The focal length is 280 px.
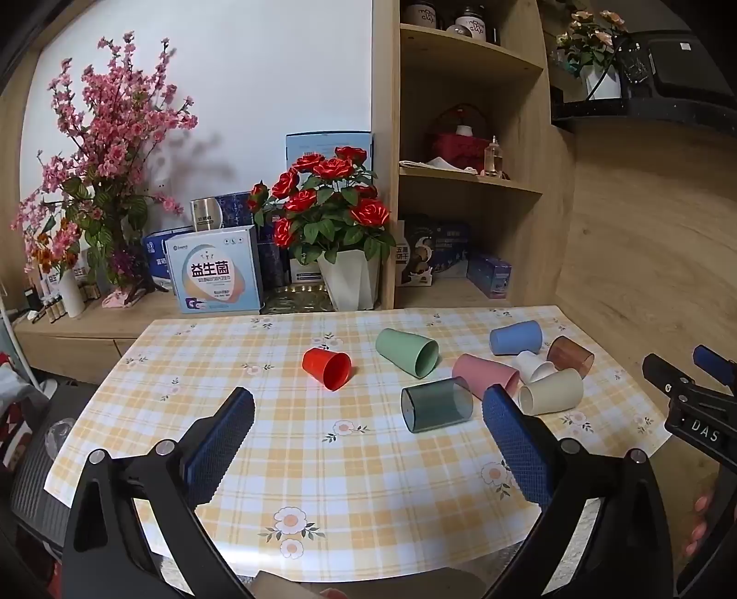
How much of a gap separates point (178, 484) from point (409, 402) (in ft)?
1.14

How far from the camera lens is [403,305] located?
0.81 meters

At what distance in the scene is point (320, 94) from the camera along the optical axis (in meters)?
0.76

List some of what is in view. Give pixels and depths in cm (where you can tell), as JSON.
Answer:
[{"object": "clear brown cup", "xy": [570, 356]}, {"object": "white cup", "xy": [535, 367], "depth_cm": 43.0}, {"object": "blue cup", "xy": [515, 337], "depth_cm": 52.4}, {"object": "green cup", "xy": [406, 357], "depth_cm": 48.1}, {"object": "cream cup", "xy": [551, 392], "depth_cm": 37.2}, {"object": "small red cup", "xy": [327, 367], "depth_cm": 47.8}]

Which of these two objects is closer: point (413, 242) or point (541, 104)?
point (541, 104)

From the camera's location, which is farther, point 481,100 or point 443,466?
point 481,100

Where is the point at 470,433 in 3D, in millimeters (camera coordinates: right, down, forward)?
(158, 192, 378)

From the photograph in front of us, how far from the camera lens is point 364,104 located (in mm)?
794

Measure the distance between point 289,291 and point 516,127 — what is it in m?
0.90

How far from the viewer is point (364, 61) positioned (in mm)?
716

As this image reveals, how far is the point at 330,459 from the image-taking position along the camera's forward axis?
1.123 ft

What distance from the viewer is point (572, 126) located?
0.53 meters

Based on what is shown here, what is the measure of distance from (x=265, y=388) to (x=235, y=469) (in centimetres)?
17.1

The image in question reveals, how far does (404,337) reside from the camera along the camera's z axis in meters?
0.51

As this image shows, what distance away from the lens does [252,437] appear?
0.36 metres

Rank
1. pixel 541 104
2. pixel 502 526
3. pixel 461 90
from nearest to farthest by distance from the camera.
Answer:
pixel 502 526, pixel 541 104, pixel 461 90

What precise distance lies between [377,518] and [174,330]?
0.66 metres

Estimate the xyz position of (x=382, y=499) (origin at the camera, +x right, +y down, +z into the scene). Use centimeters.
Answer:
(1.9, 23.6, 28.9)
